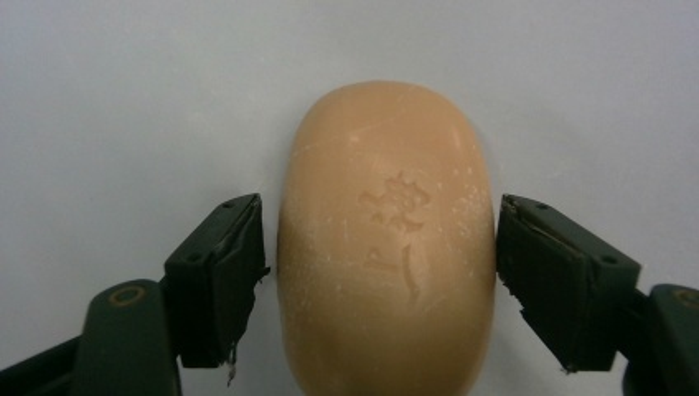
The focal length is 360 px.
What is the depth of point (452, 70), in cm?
12.5
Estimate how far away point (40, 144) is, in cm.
11.7
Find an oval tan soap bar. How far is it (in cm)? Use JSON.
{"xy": [386, 246], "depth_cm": 7.5}
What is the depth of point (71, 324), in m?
0.109
